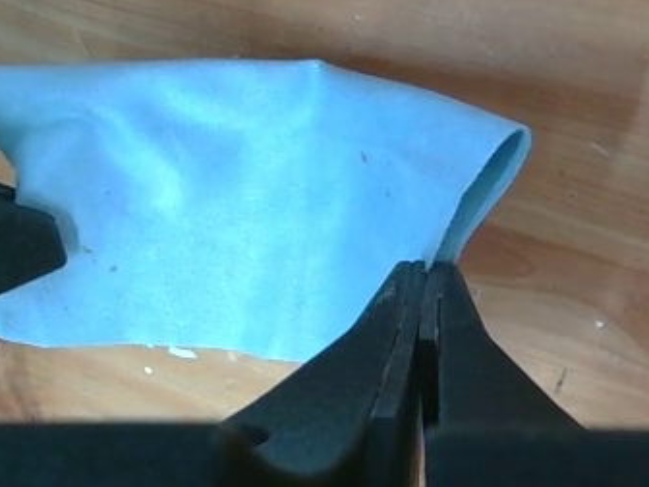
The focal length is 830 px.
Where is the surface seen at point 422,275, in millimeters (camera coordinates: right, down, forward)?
(16, 5, 136)

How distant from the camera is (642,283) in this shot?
18.0cm

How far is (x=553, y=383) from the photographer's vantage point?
195 mm

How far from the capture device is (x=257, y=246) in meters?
0.186

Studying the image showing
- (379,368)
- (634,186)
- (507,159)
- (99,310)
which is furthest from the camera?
(99,310)

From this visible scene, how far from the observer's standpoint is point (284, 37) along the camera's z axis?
20.6cm

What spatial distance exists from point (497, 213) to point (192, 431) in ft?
0.534

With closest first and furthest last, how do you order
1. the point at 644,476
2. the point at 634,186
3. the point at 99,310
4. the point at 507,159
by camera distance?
the point at 644,476 → the point at 507,159 → the point at 634,186 → the point at 99,310

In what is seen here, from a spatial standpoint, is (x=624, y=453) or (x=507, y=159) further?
(x=507, y=159)

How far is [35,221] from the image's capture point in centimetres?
18.7

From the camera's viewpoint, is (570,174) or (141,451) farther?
(570,174)

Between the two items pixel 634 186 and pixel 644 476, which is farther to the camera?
pixel 634 186

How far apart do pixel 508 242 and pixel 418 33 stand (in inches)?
2.10

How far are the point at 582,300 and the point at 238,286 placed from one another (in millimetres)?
78

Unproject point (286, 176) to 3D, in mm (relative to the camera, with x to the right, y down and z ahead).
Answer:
(-7, -14, 180)

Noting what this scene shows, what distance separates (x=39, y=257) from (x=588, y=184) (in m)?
0.120

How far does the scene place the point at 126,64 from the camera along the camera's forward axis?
186mm

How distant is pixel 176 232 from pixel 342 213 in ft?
0.129

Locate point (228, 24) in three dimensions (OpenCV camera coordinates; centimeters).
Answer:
(-2.3, -5.5, 21.2)

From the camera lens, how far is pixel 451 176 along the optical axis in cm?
15.5

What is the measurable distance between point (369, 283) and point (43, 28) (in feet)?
0.415

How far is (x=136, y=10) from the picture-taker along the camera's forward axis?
0.223m

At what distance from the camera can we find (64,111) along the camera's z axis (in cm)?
18.7
